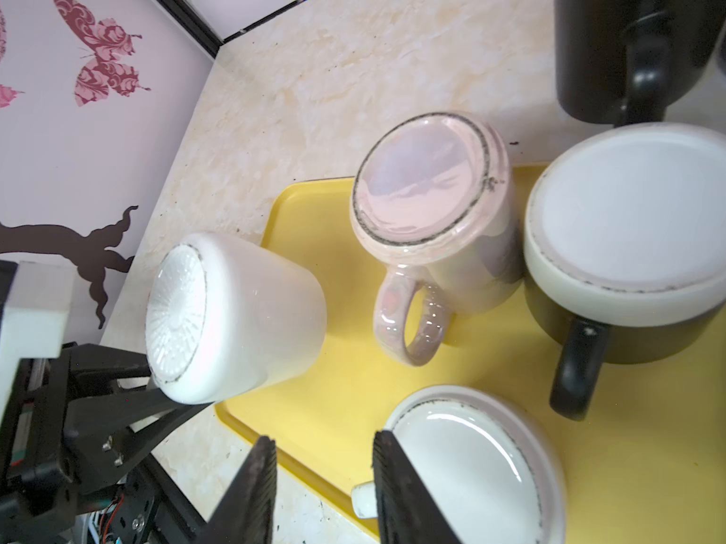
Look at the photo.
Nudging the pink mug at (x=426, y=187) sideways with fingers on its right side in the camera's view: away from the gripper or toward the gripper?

toward the gripper

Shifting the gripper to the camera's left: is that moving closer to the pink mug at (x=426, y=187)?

no

